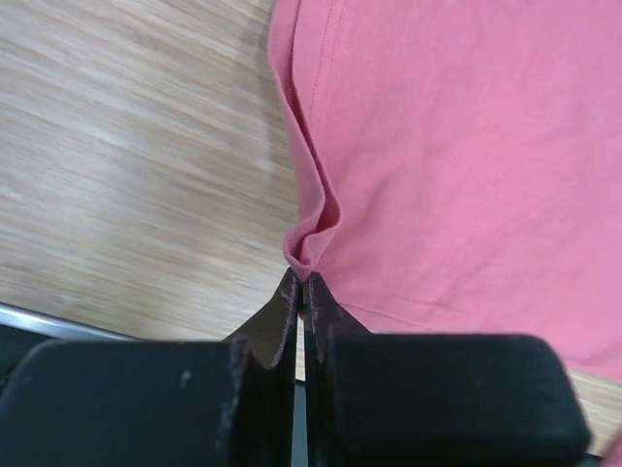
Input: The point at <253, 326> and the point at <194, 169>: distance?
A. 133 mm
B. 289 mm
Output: A
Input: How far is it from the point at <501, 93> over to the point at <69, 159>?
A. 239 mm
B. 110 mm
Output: A
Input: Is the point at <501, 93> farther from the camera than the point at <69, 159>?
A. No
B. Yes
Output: B
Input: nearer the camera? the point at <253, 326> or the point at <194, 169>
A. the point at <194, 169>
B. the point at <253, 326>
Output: B
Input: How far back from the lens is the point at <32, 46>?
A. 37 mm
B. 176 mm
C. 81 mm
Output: B
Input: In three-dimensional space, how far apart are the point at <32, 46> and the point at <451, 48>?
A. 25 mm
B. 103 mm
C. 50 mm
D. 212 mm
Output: D
